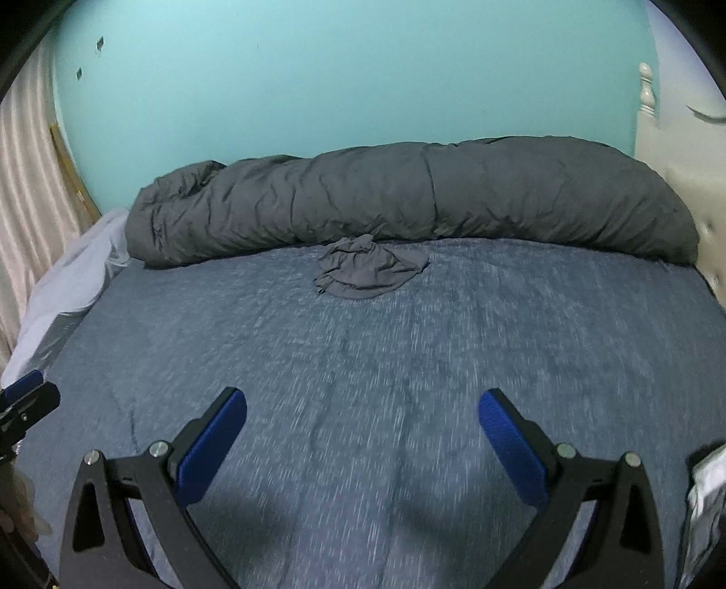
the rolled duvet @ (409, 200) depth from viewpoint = 52 centimetres.
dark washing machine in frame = No.
